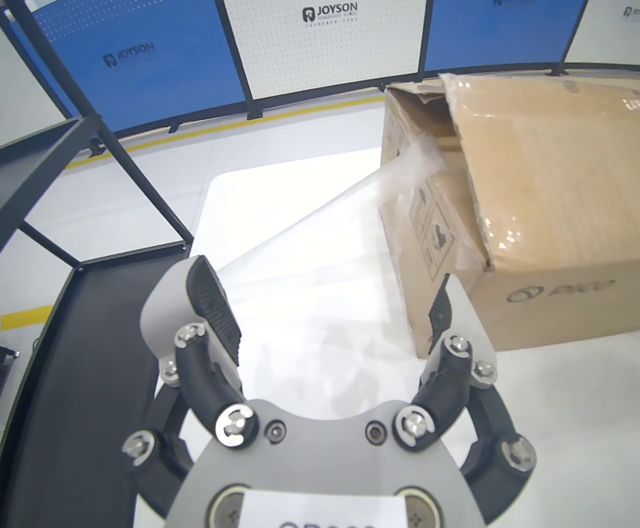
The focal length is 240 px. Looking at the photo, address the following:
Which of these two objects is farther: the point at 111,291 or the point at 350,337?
the point at 111,291

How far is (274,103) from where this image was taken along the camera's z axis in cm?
206.5

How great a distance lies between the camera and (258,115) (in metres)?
2.08

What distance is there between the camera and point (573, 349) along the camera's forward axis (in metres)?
0.23

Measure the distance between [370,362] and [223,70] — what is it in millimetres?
2433

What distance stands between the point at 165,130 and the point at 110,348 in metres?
2.40

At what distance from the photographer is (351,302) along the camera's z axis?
28.6 cm

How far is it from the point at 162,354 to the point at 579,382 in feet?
1.13

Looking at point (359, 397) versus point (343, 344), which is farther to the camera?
point (343, 344)

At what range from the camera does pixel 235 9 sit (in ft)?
5.03

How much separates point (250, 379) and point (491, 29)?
2968mm

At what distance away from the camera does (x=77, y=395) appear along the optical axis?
434mm

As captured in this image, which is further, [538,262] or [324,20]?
[324,20]

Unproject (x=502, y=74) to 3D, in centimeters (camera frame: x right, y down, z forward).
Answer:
(165.5, -179.6, 208.5)

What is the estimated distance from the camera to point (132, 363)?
1.533ft

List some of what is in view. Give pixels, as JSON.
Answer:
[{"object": "translucent strip", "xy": [400, 171]}]

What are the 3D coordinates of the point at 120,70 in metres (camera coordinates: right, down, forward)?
(-1.596, -1.493, 1.681)

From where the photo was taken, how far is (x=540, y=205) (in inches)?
5.20
